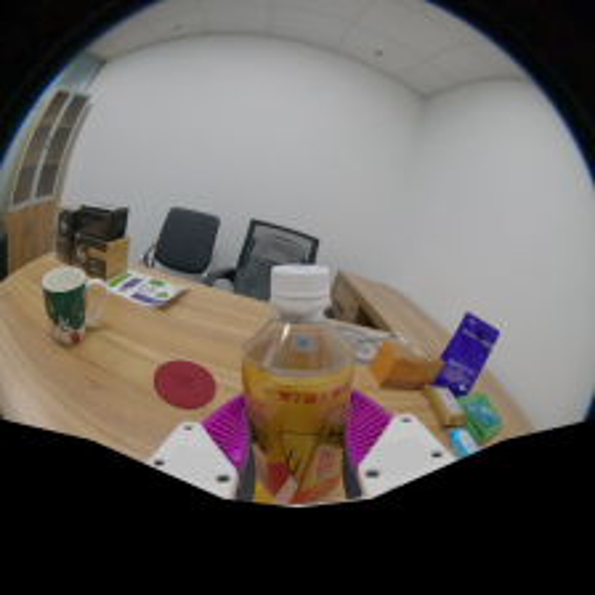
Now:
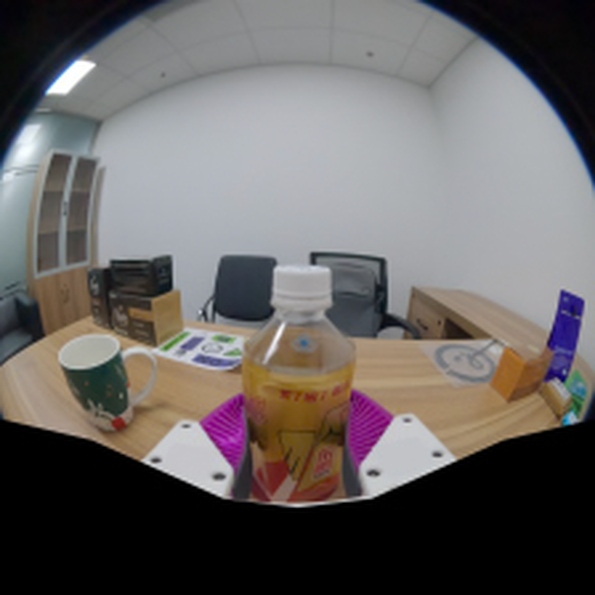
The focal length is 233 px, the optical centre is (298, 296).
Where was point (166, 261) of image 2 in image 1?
[123, 212]
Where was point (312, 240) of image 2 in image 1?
[257, 208]
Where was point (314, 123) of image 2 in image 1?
[294, 102]
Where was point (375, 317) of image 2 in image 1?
hidden
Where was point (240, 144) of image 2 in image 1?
[218, 106]
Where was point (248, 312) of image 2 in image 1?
[184, 264]
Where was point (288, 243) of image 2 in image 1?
[234, 206]
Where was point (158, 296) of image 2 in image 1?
[112, 240]
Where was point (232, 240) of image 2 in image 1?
[184, 193]
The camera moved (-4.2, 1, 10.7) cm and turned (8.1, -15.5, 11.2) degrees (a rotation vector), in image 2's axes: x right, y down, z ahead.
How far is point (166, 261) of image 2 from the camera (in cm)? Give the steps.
Same point in image 1: (123, 212)
Lens distortion: too large to triangulate
Estimated depth ≈ 39.4 cm
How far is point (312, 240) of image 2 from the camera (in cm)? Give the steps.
Same point in image 1: (257, 208)
Lens distortion: small
With the camera's turn undone = (257, 208) rotated by (-8.1, 15.5, -11.2) degrees = (308, 248)
Disparity in y = 248 − 240 = 8 px, too small to triangulate
Estimated depth ≈ 149.2 cm
